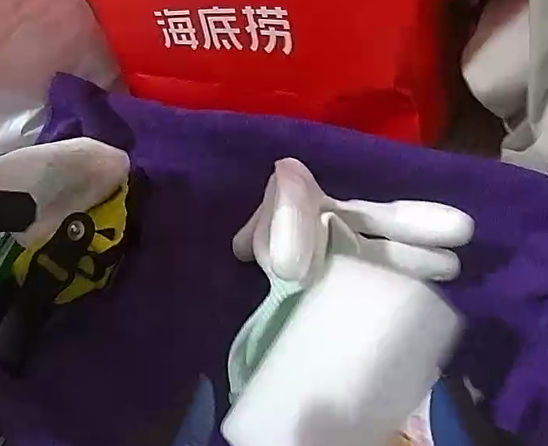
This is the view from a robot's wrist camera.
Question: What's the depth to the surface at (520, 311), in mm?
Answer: 181mm

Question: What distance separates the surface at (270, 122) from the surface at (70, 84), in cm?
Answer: 16.4cm

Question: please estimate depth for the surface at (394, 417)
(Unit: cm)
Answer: 14.4cm

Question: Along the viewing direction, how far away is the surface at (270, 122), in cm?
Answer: 27.6cm

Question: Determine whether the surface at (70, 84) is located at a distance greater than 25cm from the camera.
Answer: yep

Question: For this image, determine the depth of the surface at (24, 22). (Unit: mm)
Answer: 306mm

